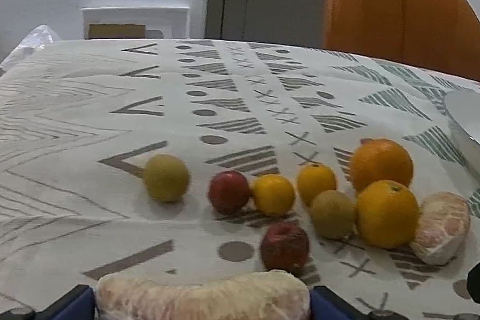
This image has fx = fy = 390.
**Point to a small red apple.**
(230, 192)

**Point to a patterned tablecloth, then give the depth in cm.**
(7, 173), 22.6 centimetres

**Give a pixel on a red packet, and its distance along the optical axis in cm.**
I don't see any red packet in this image.

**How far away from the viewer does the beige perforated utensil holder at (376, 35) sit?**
This photo doesn't show any beige perforated utensil holder.

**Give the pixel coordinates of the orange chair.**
(403, 9)

